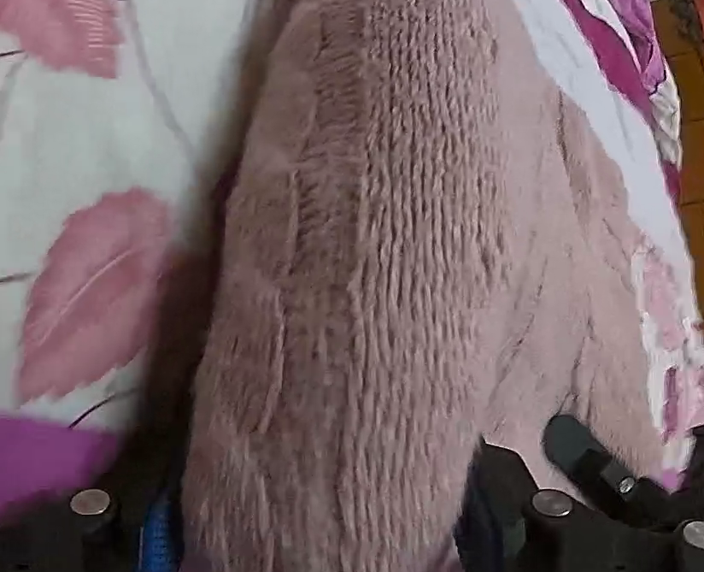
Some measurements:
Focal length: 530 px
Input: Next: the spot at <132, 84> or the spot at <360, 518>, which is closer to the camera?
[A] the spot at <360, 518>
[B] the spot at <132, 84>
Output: A
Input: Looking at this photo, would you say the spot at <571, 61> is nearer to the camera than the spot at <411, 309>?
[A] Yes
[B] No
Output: B
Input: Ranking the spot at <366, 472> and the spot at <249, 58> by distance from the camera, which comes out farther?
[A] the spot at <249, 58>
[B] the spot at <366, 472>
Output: A
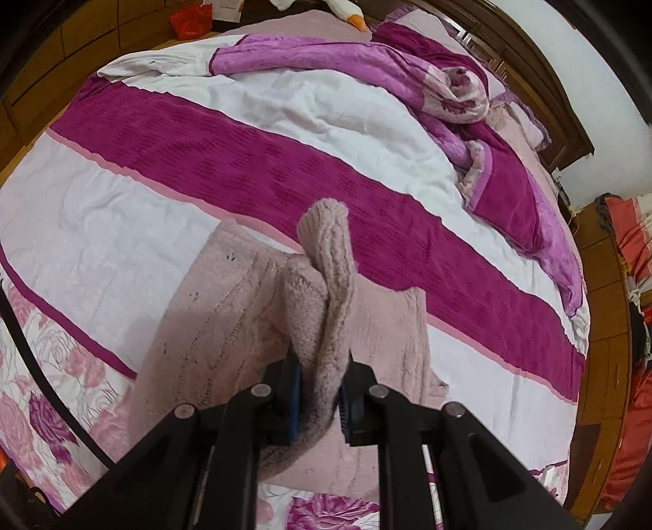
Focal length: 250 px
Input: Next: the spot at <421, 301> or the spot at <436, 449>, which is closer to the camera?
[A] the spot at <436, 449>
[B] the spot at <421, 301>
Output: A
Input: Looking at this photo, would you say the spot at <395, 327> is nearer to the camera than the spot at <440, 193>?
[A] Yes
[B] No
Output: A
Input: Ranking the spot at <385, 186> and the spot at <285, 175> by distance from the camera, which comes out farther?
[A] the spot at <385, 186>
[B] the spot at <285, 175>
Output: A
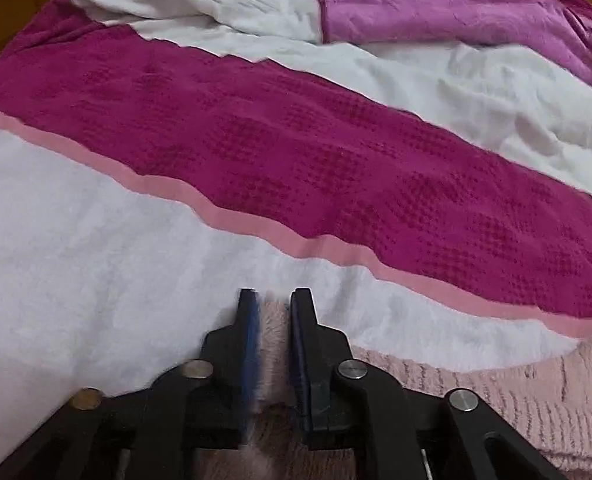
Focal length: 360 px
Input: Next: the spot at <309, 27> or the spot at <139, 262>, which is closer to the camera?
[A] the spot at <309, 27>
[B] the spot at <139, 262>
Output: B
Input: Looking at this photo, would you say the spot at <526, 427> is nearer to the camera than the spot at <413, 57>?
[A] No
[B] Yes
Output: B
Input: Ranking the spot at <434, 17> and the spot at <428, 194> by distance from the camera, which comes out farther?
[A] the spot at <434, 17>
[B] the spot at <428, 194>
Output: A
